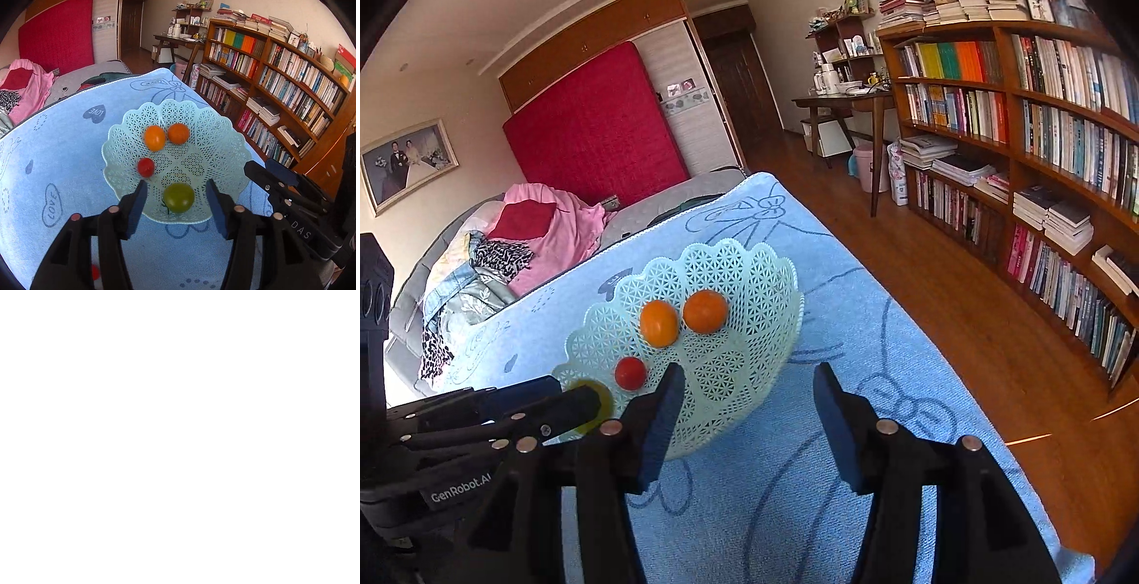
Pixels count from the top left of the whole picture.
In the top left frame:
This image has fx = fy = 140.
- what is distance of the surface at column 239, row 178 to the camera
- 172 millimeters
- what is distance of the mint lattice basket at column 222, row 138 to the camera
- 237 millimeters
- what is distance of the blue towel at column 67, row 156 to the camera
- 208 millimeters
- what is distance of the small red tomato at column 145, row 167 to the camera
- 194 millimeters
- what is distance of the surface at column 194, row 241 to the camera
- 158 millimeters
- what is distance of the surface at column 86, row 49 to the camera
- 1710 millimeters
